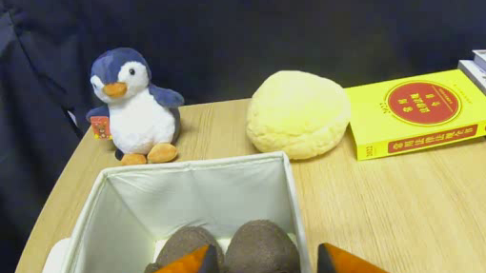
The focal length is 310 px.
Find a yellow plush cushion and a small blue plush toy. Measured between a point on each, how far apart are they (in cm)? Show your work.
Yellow plush cushion: at (299, 108), depth: about 44.3 cm
Small blue plush toy: at (142, 104), depth: about 49.2 cm
Gap across the image: about 25.5 cm
Depth gap = 49.2 - 44.3 = 4.9 cm
Straight-line distance = sqrt(gap across the image^2 + depth gap^2) = sqrt(25.5^2 + 4.9^2) = 26.0 cm
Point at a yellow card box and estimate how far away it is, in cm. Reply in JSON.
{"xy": [422, 111], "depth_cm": 49.2}
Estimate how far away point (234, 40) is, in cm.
68.5
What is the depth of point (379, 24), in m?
0.65
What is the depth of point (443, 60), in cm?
69.6
